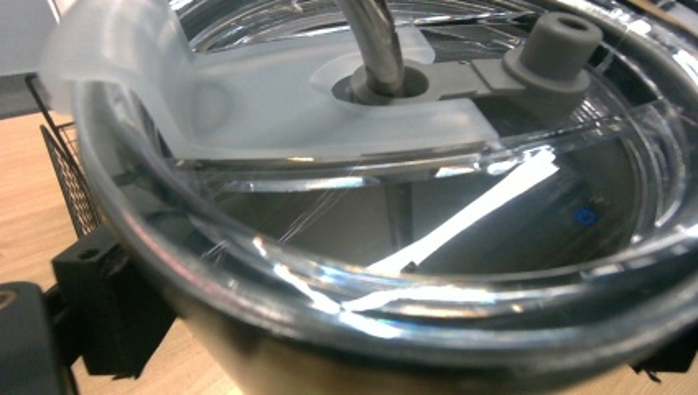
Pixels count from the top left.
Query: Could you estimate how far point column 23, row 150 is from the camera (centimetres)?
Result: The camera is 36.9 cm from point column 23, row 150.
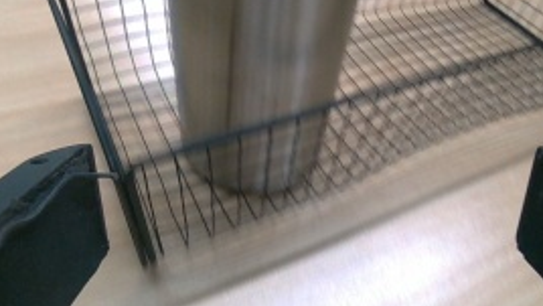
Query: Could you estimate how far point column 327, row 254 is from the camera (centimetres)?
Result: The camera is 22.7 cm from point column 327, row 254.
